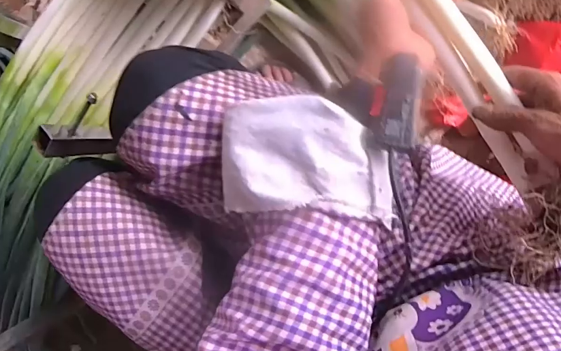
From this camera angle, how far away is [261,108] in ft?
0.957

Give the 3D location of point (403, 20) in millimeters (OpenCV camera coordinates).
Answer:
(105, -138, 344)

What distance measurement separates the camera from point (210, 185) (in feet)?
1.065

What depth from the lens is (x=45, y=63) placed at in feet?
2.024

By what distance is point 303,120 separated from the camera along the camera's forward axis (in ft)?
0.926

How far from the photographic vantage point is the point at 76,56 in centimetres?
60.9

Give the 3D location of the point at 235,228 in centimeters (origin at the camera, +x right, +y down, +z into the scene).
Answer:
(-3.9, 4.4, 35.1)

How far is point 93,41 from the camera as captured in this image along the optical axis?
0.601 meters

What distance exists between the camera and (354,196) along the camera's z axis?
11.47 inches

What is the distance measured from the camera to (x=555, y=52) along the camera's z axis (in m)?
0.643

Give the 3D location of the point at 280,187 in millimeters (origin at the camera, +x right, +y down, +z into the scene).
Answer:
(0, 8, 285)

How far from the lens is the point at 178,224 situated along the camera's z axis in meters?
0.368
